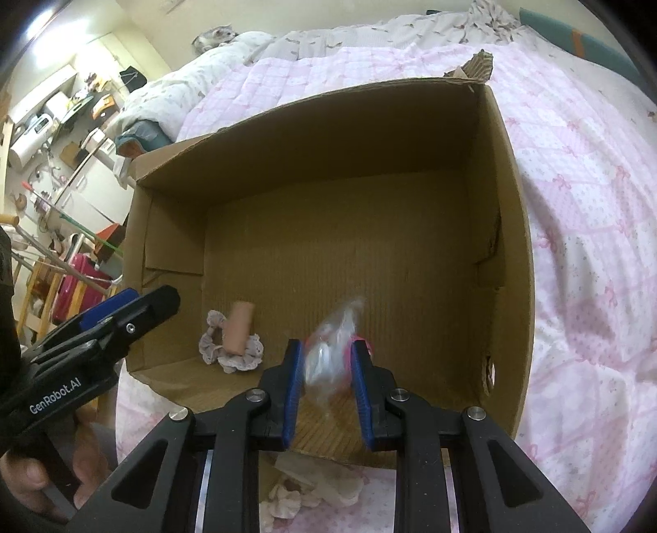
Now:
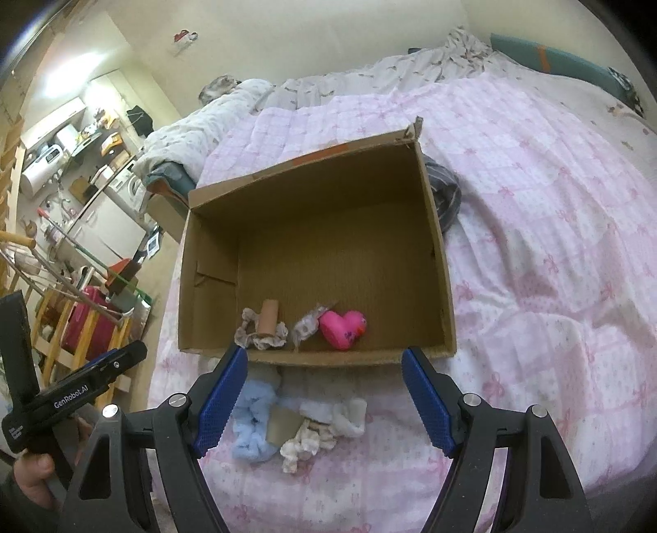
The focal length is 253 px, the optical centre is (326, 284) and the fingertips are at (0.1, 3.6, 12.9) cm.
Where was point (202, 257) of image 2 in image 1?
[153, 243]
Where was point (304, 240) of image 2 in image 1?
[294, 217]
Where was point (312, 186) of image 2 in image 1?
[309, 140]
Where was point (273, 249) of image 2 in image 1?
[250, 229]
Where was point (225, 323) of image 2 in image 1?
[186, 327]
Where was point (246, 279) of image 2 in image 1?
[216, 268]
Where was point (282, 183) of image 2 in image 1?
[267, 133]
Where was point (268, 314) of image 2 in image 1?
[237, 324]
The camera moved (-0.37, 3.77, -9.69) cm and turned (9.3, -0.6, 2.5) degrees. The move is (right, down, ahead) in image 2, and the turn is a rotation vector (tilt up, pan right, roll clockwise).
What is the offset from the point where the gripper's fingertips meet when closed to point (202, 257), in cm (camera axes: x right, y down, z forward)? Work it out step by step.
In image 1: (153, 243)
Lens distortion: too large to triangulate
Estimated depth ≈ 30.1 cm
Right of the camera ≈ -16.2 cm
Down from the camera ≈ -3.5 cm
Offset = (right, down, depth) - fingertips = (-16.2, -3.5, 30.1) - (0.1, 3.6, 12.9) = (-16.3, -7.1, 17.2) cm
Between the fingers? no
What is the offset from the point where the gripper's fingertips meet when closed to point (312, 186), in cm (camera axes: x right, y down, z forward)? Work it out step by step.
In image 1: (309, 140)
Lens distortion: too large to triangulate
Estimated depth ≈ 26.2 cm
Right of the camera ≈ -1.5 cm
Down from the camera ≈ -10.7 cm
Offset = (right, down, depth) - fingertips = (-1.5, -10.7, 26.2) - (0.1, 3.6, 12.9) = (-1.6, -14.3, 13.3) cm
Between the fingers? no
